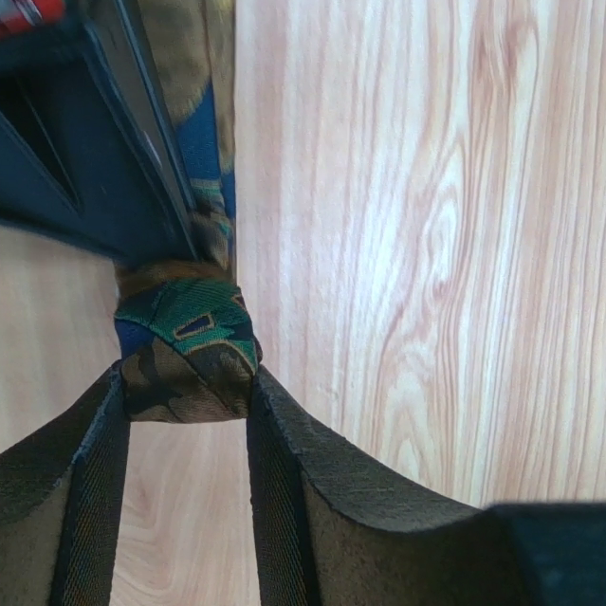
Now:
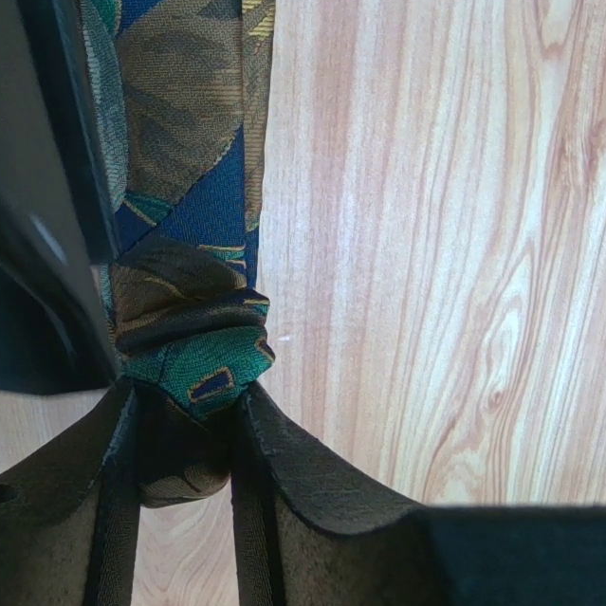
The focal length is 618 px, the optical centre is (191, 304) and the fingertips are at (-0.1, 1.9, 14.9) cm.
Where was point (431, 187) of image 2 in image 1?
[364, 81]
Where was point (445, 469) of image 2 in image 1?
[396, 359]
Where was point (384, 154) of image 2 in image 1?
[319, 52]
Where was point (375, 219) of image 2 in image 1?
[315, 109]
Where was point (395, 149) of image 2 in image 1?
[330, 47]
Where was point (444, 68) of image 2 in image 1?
out of view
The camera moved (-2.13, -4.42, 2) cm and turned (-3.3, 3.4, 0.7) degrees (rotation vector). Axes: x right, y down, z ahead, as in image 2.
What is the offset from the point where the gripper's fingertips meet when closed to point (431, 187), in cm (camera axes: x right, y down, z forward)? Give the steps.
Match in image 1: (364, 81)
Lens distortion: small
Without the rotation = (364, 81) rotated by (3.3, -3.4, -0.7) degrees = (326, 42)
Disparity in y = 42 - 187 = -145 px
Pixels from centre = 42 - 304 = -262 px
Depth = (focal length * move down - pixels from centre * move ahead) / disparity = (618 * (-4.42) - (-262) * 2) / (-145) = (-2731.56 - (-524)) / (-145) = -2207.56 / (-145) = 15.2 cm
Right of the camera = (x - centre x) * depth / focal length = (431 - 191) * 15.2 / 618 = 5.9 cm
Down from the camera = (y - centre y) * depth / focal length = (187 - 304) * 15.2 / 618 = -2.9 cm
From the fingertips = (right, down, depth) - fingertips = (5.9, -2.9, 15.2) - (-0.1, 1.9, 14.9) = (6.0, -4.8, 0.3) cm
Between the fingers? no
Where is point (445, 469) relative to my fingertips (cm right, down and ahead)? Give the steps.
Match in image 1: (396, 359)
Lens distortion: small
Without the rotation = (396, 359) rotated by (3.3, -3.4, -0.7) degrees = (356, 320)
Disparity in y = 320 - 469 = -149 px
Pixels from centre = 320 - 304 = 16 px
Depth = (focal length * move down - pixels from centre * move ahead) / disparity = (618 * (-4.42) - 16 * 2) / (-149) = (-2731.56 - 32) / (-149) = -2763.56 / (-149) = 18.5 cm
Right of the camera = (x - centre x) * depth / focal length = (445 - 191) * 18.5 / 618 = 7.6 cm
Down from the camera = (y - centre y) * depth / focal length = (469 - 304) * 18.5 / 618 = 4.9 cm
From the fingertips = (right, down, depth) - fingertips = (7.6, 4.9, 18.5) - (-0.1, 1.9, 14.9) = (7.7, 3.0, 3.6) cm
Between the fingers? no
